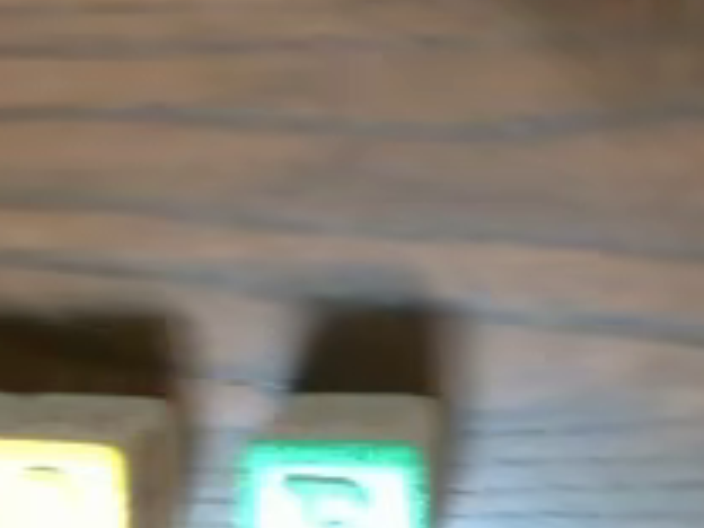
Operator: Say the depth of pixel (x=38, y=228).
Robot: 8.4 in.
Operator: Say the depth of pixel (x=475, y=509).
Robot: 8.1 in.
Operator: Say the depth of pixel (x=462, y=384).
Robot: 8.0 in.
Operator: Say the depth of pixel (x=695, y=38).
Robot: 7.4 in.
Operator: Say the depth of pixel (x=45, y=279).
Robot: 8.4 in.
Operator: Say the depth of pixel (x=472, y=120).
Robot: 7.7 in.
